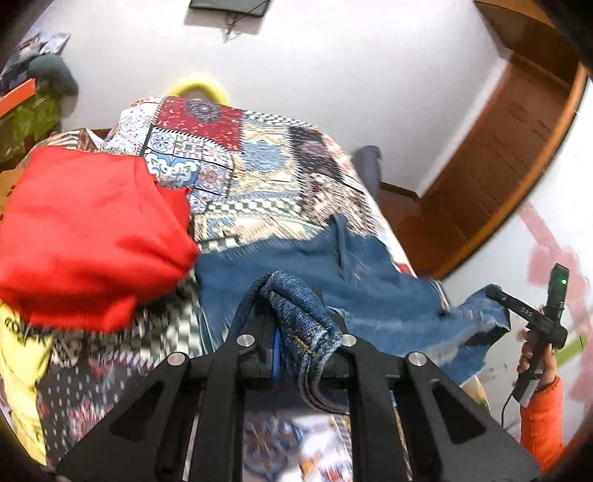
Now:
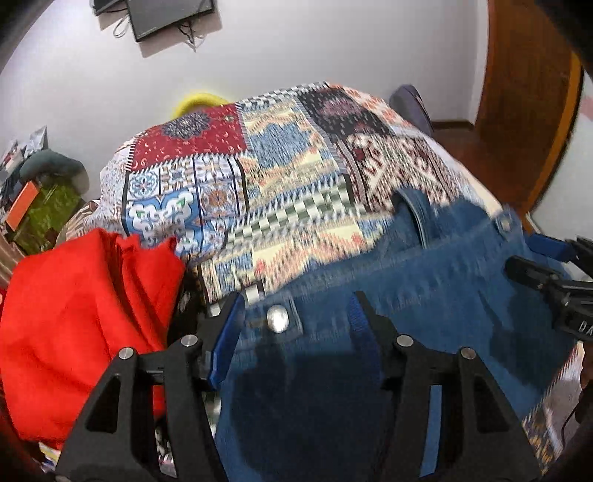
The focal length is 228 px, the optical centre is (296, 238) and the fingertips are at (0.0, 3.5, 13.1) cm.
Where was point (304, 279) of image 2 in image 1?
[267, 241]
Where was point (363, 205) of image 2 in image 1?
[308, 218]
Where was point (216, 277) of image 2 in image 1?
[206, 225]
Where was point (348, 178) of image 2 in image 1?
[303, 199]
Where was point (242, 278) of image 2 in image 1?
[225, 231]
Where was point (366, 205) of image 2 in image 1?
[310, 219]
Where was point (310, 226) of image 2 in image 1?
[275, 216]
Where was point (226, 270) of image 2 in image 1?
[215, 223]
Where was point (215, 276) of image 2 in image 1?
[205, 225]
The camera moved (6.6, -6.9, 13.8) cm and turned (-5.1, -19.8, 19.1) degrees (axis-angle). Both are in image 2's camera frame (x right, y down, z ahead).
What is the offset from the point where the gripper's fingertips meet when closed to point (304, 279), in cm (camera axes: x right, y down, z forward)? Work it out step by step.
In image 1: (267, 241)
Lens distortion: small
Without the rotation = (267, 241) rotated by (5.1, 19.8, -19.1) degrees = (345, 217)
Shift in y = 217 - 279 = -62 px
Pixels from centre = 217 - 238 = -21 px
Depth = (focal length * move down - pixels from centre * move ahead) / shift = (228 * (-6.9) - (-21) * 13.8) / (-62) = (-1573.2 - (-289.8)) / (-62) = -1283.4 / (-62) = 20.7 cm
Right of the camera = (x - centre x) * depth / focal length = (304 - 296) * 20.7 / 228 = 0.7 cm
Down from the camera = (y - centre y) * depth / focal length = (279 - 238) * 20.7 / 228 = 3.7 cm
From the fingertips = (right, down, depth) - fingertips = (0.7, 3.7, 20.7) - (0.0, 3.5, 13.1) = (0.7, 0.2, 7.6) cm
Is that point where the fingertips would close? no
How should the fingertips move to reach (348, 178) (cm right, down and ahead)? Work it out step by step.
In image 1: (303, 199)
Lens distortion: too large to triangulate
Depth: about 32.4 cm
Right of the camera: about 7.7 cm
Down from the camera: about -8.9 cm
From the fingertips = (right, down, depth) - fingertips = (7.7, -8.9, 32.4) - (0.0, 3.5, 13.1) = (7.7, -12.4, 19.3) cm
Is that point where the fingertips would close? no
